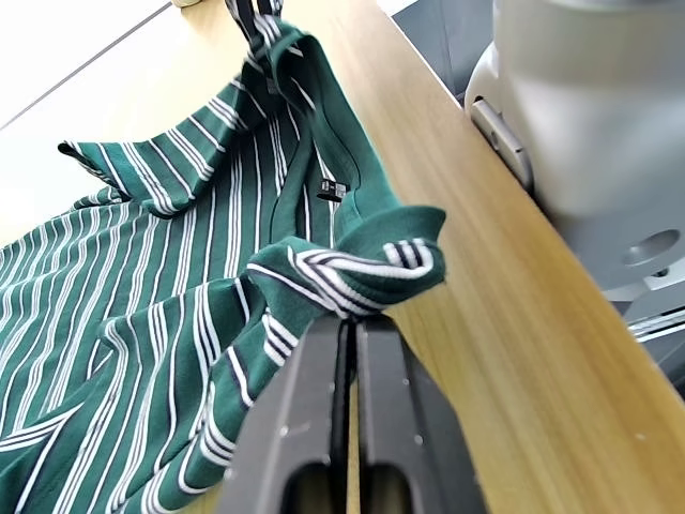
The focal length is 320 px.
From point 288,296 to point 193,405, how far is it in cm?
6.3

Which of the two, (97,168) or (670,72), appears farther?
(97,168)

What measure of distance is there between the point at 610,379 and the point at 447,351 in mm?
46

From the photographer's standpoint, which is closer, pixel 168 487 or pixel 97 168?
pixel 168 487

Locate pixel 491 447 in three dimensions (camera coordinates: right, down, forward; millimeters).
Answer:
(43, 50, 97)

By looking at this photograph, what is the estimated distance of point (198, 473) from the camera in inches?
4.25

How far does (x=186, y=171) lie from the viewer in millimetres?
223

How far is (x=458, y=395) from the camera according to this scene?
10.7cm

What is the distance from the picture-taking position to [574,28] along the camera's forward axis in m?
0.094

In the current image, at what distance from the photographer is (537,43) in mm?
106

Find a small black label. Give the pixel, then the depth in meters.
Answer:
(333, 191), 0.155 meters

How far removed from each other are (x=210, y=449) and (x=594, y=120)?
0.541 feet

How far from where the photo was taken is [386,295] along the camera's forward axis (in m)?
0.082

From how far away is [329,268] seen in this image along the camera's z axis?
86 mm

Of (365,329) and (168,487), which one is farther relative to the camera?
(168,487)

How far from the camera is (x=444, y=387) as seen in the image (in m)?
0.109

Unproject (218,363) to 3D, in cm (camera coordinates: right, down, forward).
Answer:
(-5.0, 3.3, 12.5)

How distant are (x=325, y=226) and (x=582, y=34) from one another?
108mm
